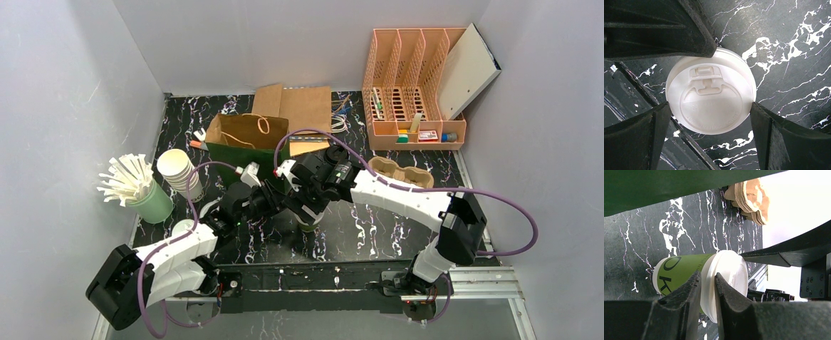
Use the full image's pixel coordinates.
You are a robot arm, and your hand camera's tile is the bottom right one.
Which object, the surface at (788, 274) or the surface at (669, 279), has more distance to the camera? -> the surface at (788, 274)
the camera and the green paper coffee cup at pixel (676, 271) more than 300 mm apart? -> no
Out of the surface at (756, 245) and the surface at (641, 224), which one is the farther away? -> the surface at (756, 245)
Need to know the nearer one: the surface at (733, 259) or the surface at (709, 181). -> the surface at (709, 181)
